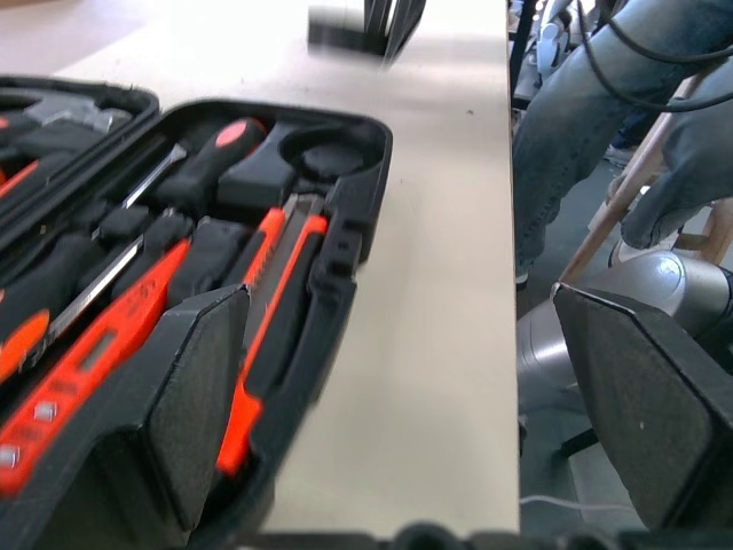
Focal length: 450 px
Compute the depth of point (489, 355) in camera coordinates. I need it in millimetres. about 167 millimetres
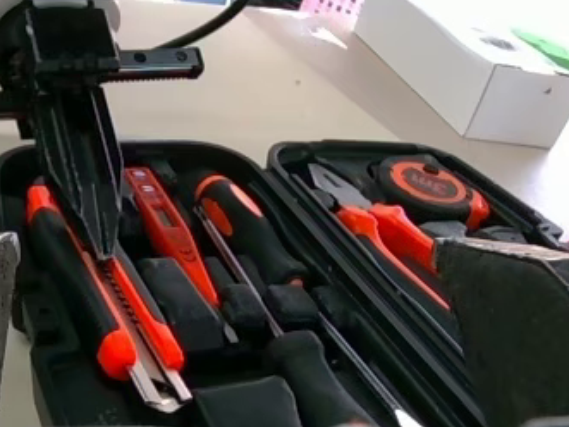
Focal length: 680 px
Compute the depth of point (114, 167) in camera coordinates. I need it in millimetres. about 275 millimetres
